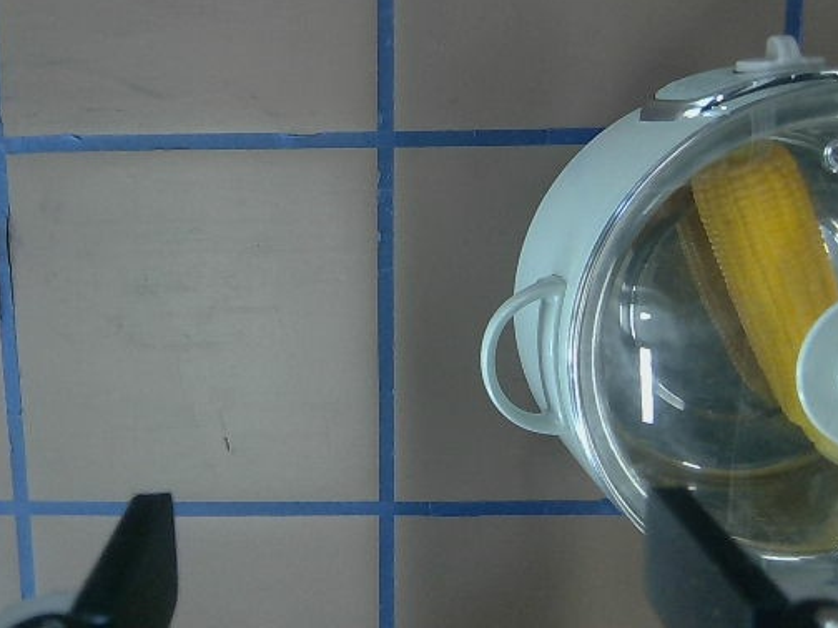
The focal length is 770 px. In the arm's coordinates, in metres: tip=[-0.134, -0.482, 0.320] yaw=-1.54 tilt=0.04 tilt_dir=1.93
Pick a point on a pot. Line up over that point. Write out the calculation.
Pot: at (689, 308)
Where the gripper would land: (383, 263)
Offset right in the picture ~ 0.171 m
Offset up in the picture ~ -0.019 m
Picture right, in the arm's axes = (cos(yaw), sin(yaw)) = (cos(-1.54), sin(-1.54)) = (0.031, -1.000)
Picture up, in the arm's axes = (-sin(yaw), cos(yaw)) = (1.000, 0.031)
Move = offset right * picture right + offset up * picture up = 0.171 * (0.031, -1.000) + (-0.019) * (1.000, 0.031) = (-0.014, -0.172) m
New position = tip + move = (-0.134, -0.482) + (-0.014, -0.172) = (-0.148, -0.654) m
Length of the move = sqrt((-0.014)**2 + (-0.172)**2) = 0.173 m
Lined up already (within 0.02 m)? 0.173 >= 0.02, so no
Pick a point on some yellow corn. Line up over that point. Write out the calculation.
Yellow corn: at (750, 196)
Where the gripper would land: (383, 263)
Offset right in the picture ~ 0.177 m
Offset up in the picture ~ 0.048 m
Picture right, in the arm's axes = (cos(yaw), sin(yaw)) = (cos(-1.54), sin(-1.54)) = (0.031, -1.000)
Picture up, in the arm's axes = (-sin(yaw), cos(yaw)) = (1.000, 0.031)
Move = offset right * picture right + offset up * picture up = 0.177 * (0.031, -1.000) + 0.048 * (1.000, 0.031) = (0.053, -0.176) m
New position = tip + move = (-0.134, -0.482) + (0.053, -0.176) = (-0.081, -0.658) m
Length of the move = sqrt(0.053**2 + (-0.176)**2) = 0.184 m
Lined up already (within 0.02 m)? 0.184 >= 0.02, so no
